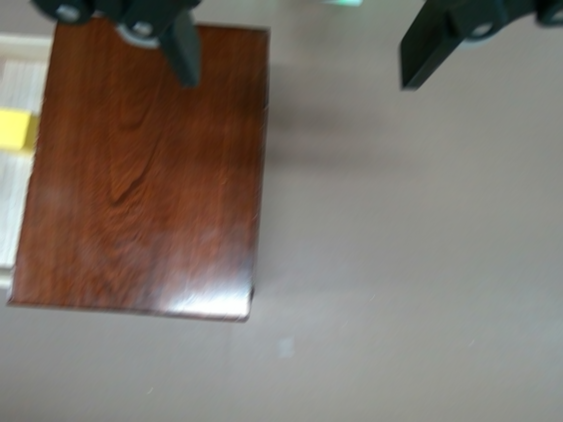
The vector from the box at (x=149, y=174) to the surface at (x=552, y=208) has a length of 677mm.
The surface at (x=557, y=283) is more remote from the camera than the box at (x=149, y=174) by 208mm.
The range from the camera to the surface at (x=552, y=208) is 606mm.
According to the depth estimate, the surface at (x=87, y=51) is 399mm from the camera.
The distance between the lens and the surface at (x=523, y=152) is 618mm.
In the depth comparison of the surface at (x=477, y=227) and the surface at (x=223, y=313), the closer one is the surface at (x=223, y=313).
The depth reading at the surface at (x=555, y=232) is 600mm.
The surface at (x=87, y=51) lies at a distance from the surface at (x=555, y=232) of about 779mm.
